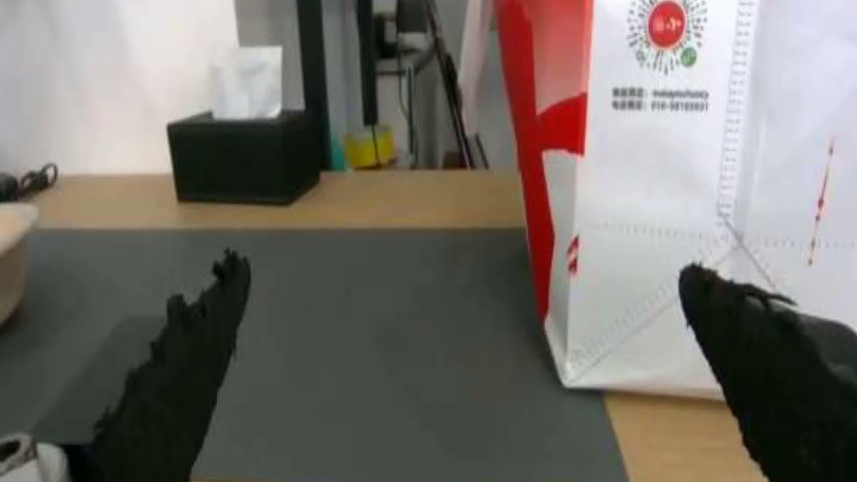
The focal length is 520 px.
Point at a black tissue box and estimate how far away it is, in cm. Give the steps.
Position in the image: (228, 161)
Edges: (172, 159), (322, 157)
Apparent size = √((322 − 172)² + (159 − 157)²) = 150 px
True size ≈ 23.3 cm
Depth = focal length × true size / apparent size = 520 × 23.3 / 150 = 80.8 cm
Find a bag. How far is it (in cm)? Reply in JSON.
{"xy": [714, 60], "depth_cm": 31.9}
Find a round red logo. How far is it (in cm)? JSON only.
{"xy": [669, 18], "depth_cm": 32.1}
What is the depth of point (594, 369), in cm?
38.0
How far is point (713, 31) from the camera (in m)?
0.316
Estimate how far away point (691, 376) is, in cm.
36.6
